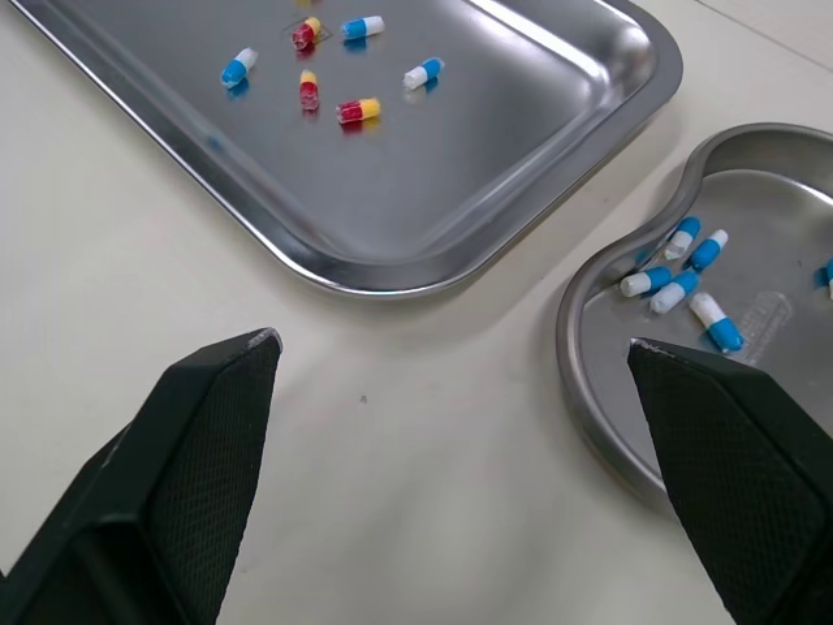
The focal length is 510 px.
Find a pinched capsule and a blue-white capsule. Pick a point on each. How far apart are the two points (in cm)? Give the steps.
Pinched capsule: pixel (655, 279), depth ≈ 18.1 cm
Blue-white capsule: pixel (724, 332), depth ≈ 17.4 cm
Difference across the image ≈ 2.9 cm
Depth difference = 18.1 - 17.4 = 0.7 cm
Distance = sqrt(difference across the image^2 + depth difference^2) = sqrt(2.9^2 + 0.7^2) = 3.0 cm
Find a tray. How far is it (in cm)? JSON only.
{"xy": [392, 207], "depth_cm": 20.1}
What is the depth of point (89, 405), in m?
0.157
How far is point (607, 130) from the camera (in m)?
0.200
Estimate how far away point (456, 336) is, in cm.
17.5
